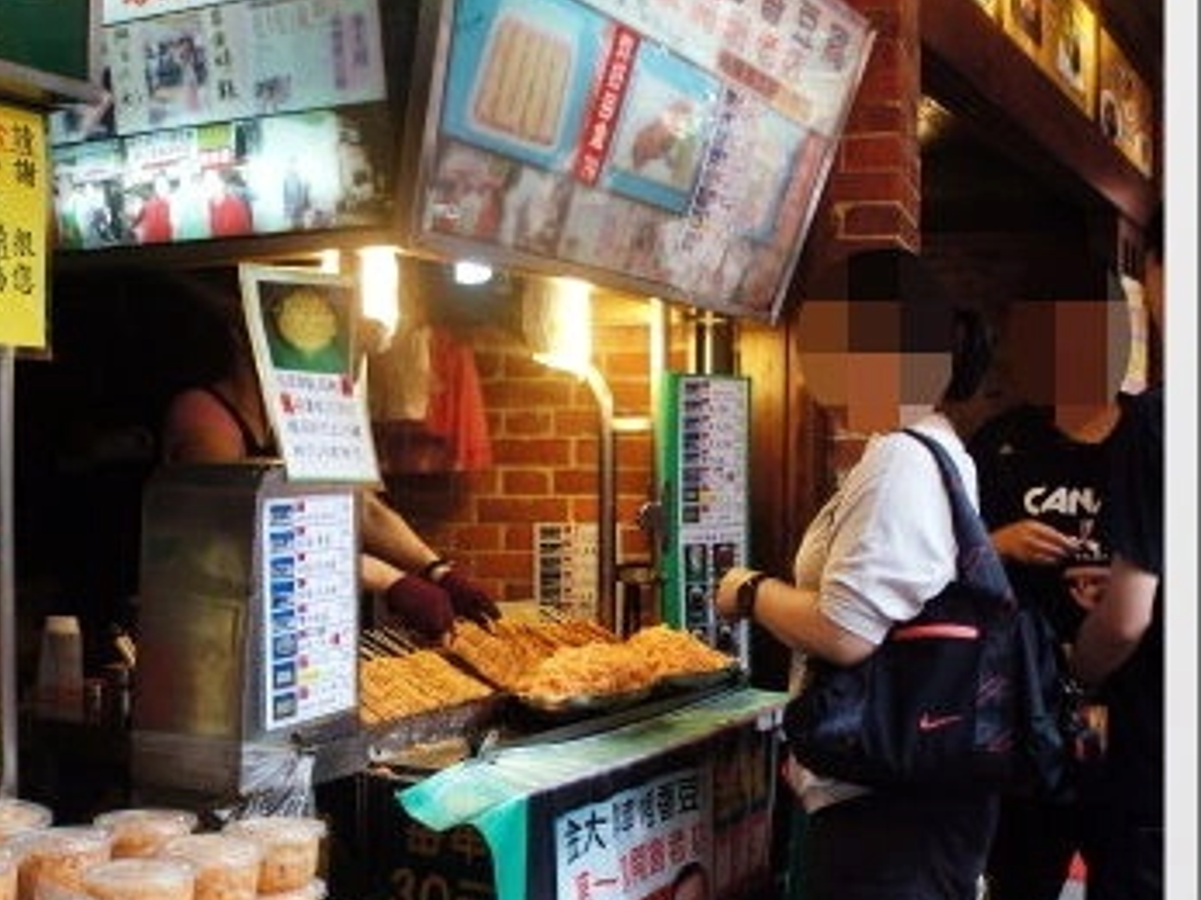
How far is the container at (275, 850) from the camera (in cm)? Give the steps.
Opposite edges: (233, 831), (324, 831)
Actual size ≈ 11.9 cm
Apparent size = 324 - 233 = 91 px
Focal length ≈ 1560 px
Depth = focal length × actual size / apparent size = 1560 × 11.9 / 91 = 204.0 cm
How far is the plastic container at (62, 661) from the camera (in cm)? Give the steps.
Opposite edges: (60, 615), (59, 720)
Actual size ≈ 18.7 cm
Apparent size = √((60 - 59)² + (720 - 615)²) = 105 px
Depth = focal length × actual size / apparent size = 1560 × 18.7 / 105 = 277.8 cm
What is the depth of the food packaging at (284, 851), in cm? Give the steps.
Opposite edges: (232, 831), (324, 831)
Actual size ≈ 12.1 cm
Apparent size = 324 - 232 = 92 px
Depth = focal length × actual size / apparent size = 1560 × 12.1 / 92 = 205.2 cm
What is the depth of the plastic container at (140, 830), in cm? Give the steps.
Opposite edges: (95, 828), (199, 822)
Actual size ≈ 13.7 cm
Apparent size = √((199 - 95)² + (828 - 822)²) = 104 px
Depth = focal length × actual size / apparent size = 1560 × 13.7 / 104 = 205.5 cm
